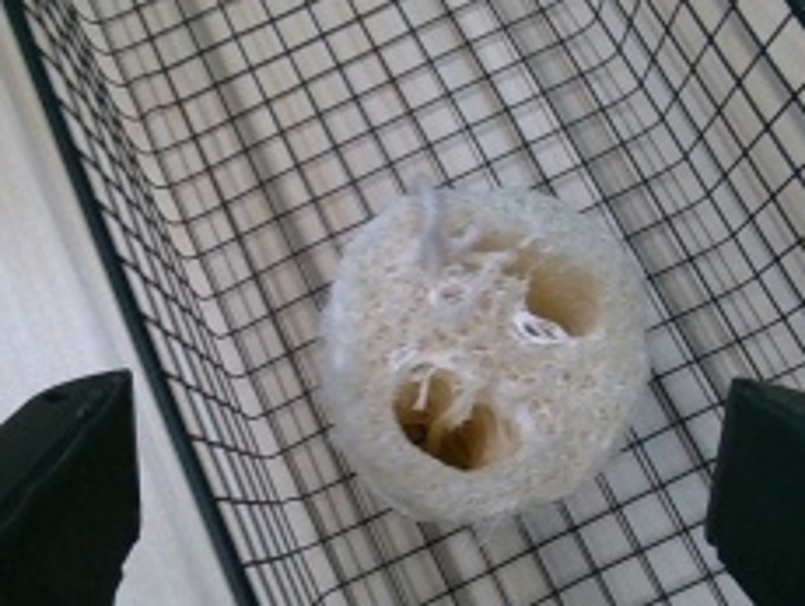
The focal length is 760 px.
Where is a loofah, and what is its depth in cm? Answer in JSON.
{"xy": [484, 355], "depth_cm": 13.8}
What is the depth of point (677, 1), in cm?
23.4
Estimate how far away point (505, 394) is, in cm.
13.9
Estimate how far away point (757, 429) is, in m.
0.09
